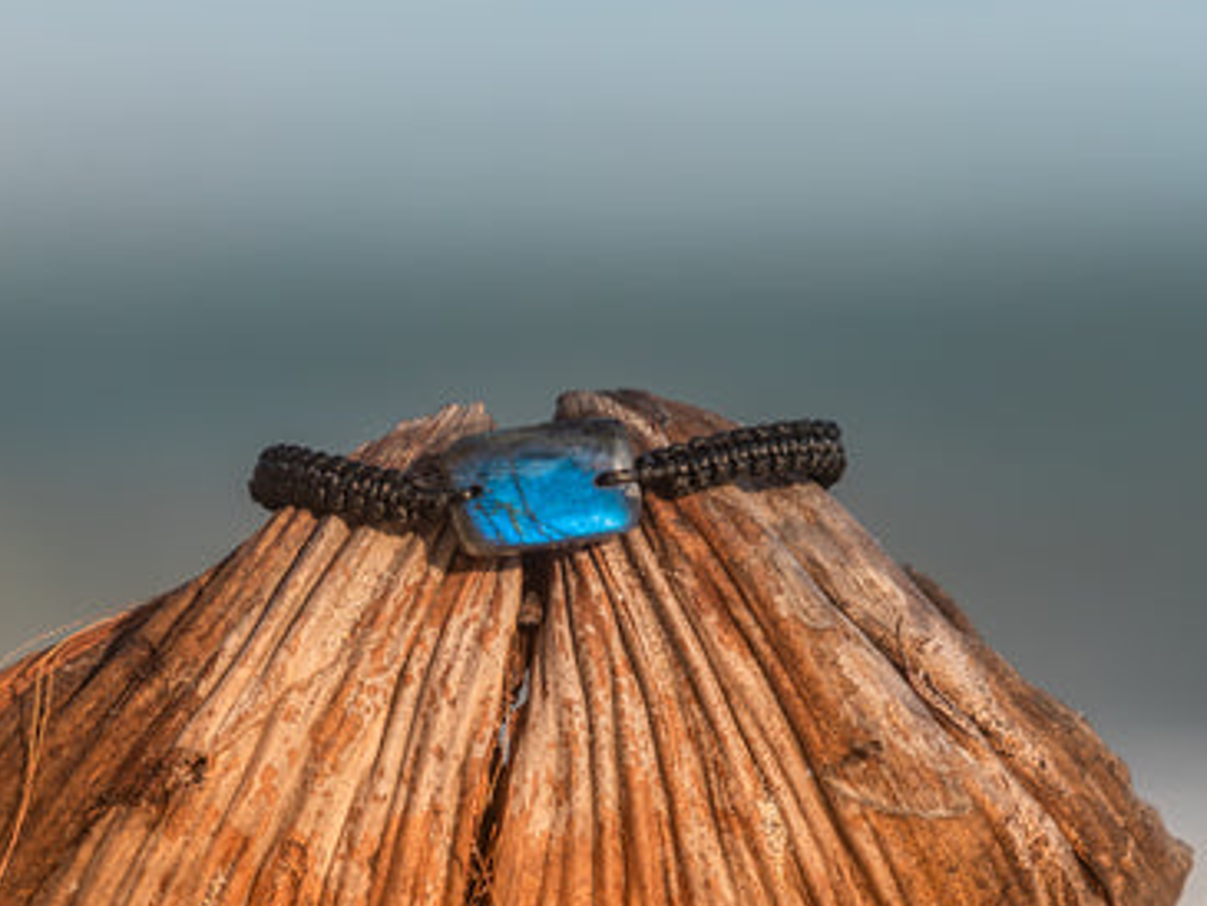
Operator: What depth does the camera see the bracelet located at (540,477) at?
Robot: Roughly 32.7cm
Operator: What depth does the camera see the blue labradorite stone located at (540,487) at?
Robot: Roughly 32.6cm
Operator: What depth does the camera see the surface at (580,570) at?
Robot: Roughly 33.1cm
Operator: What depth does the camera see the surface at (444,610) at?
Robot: Roughly 32.8cm
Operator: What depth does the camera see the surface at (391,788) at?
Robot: Roughly 31.5cm
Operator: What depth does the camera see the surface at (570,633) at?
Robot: Roughly 32.6cm
